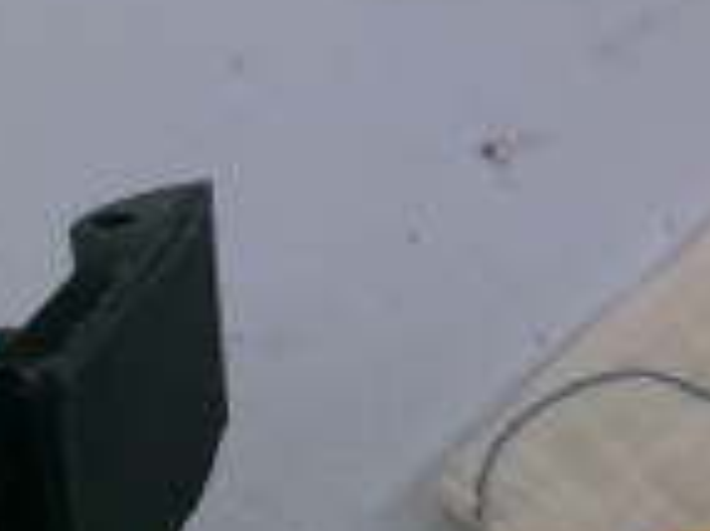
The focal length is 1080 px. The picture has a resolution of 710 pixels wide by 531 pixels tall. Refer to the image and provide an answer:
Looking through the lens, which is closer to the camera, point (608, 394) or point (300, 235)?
point (608, 394)

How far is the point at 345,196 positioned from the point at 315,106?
0.024m

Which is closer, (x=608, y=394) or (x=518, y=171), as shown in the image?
(x=608, y=394)

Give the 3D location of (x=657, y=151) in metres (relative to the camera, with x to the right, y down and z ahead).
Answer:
(0.064, -0.024, 0.222)

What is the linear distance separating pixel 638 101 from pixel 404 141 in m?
0.053

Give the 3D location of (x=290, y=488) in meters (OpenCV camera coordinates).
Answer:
(-0.010, 0.036, 0.181)

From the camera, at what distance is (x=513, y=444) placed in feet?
0.573

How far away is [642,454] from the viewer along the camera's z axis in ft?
0.585

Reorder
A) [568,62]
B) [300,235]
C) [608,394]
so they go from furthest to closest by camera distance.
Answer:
1. [568,62]
2. [300,235]
3. [608,394]

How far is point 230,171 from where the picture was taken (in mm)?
214

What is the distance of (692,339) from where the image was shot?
19.2 cm

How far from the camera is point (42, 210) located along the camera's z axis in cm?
20.8

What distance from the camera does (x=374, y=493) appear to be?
0.593 ft

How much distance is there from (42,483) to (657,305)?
5.62 inches

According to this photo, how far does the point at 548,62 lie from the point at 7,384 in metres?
0.182

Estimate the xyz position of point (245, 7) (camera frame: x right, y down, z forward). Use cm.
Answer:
(-2.4, -5.7, 23.8)

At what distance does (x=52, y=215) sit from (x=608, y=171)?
109 mm

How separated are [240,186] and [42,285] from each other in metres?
0.041

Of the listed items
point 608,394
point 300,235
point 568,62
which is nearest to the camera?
point 608,394

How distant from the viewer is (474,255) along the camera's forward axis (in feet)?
0.677

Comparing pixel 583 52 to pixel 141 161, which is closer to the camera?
pixel 141 161

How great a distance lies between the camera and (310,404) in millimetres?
189

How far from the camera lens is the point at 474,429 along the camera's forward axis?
0.614 ft
